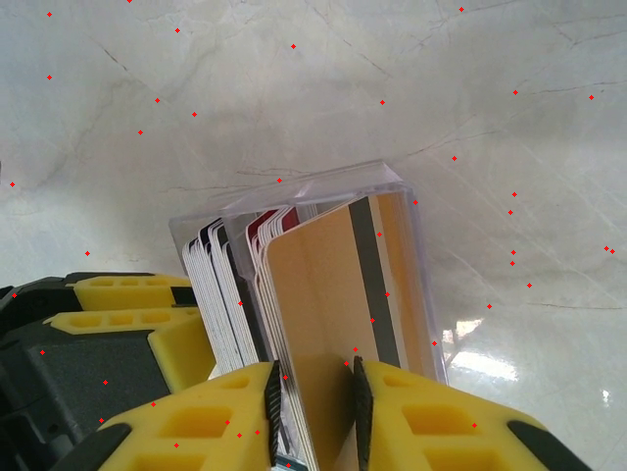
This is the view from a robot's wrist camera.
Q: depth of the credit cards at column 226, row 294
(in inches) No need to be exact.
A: 5
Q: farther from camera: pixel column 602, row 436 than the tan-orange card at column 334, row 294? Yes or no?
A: Yes.
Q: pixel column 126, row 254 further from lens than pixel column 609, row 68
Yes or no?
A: Yes.
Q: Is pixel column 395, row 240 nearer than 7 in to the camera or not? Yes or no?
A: Yes.
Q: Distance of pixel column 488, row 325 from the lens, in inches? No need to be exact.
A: 6
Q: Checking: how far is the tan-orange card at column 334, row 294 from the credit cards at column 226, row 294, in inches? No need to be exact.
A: 2
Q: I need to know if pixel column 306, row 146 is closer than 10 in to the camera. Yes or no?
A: Yes.
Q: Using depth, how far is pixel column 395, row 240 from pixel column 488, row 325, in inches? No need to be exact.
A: 2
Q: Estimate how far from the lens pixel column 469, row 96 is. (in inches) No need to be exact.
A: 5
